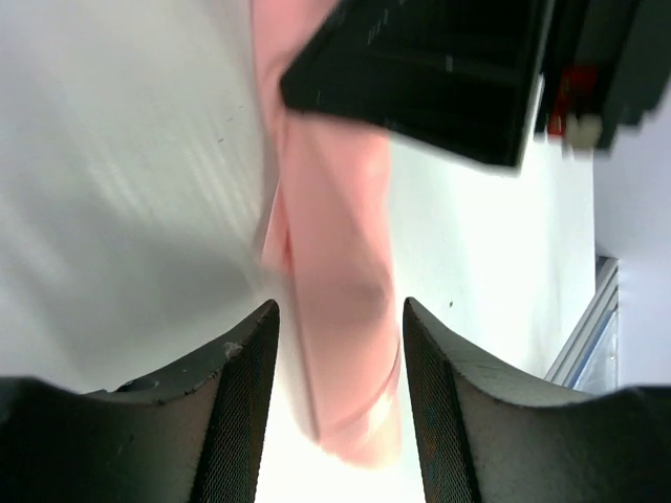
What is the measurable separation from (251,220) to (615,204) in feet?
1.528

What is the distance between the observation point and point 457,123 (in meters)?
0.110

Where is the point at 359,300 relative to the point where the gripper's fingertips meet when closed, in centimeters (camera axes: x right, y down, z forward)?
(0.9, 0.0, 1.8)

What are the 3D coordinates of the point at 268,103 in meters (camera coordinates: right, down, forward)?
(-0.025, -0.052, 0.141)

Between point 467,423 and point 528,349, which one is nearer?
point 467,423

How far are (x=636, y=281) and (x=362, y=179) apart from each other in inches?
19.69

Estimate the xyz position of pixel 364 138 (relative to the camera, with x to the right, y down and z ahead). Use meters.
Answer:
(0.008, -0.042, 0.149)

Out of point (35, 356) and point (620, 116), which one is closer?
point (620, 116)

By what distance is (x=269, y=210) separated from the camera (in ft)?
0.495

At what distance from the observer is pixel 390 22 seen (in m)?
0.105

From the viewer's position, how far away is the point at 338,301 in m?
0.166

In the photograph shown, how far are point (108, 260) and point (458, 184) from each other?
0.184 m

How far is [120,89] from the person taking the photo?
0.111m

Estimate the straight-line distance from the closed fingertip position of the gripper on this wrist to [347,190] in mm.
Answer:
42

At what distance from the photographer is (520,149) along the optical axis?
10.1 centimetres

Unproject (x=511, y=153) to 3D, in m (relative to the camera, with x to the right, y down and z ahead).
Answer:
(0.042, -0.025, 0.101)

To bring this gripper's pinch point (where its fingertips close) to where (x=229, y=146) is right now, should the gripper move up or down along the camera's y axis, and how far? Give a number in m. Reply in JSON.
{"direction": "up", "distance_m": 0.054}

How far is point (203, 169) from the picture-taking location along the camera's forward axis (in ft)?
0.430

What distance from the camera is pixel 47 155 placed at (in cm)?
10.2

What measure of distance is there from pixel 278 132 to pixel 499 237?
0.629 feet

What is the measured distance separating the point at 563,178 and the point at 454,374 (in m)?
0.324

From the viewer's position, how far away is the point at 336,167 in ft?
0.489

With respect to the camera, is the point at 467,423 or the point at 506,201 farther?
the point at 506,201

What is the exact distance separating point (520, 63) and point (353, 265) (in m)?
0.092

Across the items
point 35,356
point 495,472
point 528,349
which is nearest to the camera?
point 495,472

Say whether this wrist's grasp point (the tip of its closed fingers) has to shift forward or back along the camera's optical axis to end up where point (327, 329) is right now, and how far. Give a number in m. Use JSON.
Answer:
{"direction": "forward", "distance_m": 0.019}

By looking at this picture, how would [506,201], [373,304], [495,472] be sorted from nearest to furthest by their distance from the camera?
[495,472], [373,304], [506,201]
